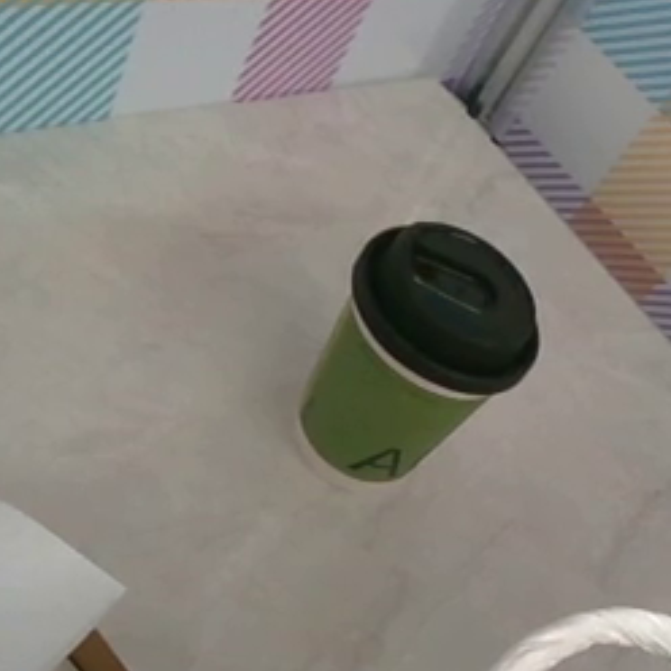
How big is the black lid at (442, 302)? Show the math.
True size ~ 8.7 cm
Opposite edges: (363, 249), (532, 362)
Size in the image = sqrt((532 - 363)**2 + (362 - 249)**2) = 203 px
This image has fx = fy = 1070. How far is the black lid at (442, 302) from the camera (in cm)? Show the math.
Distance from the camera = focal length * true size / size in the image = 1070 * 8.7 / 203 = 45.9 cm
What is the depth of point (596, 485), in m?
0.613
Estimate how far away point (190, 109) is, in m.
0.631
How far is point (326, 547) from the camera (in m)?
0.495
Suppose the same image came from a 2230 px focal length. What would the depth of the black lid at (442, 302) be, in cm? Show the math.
Distance from the camera = focal length * true size / size in the image = 2230 * 8.7 / 203 = 95.6 cm
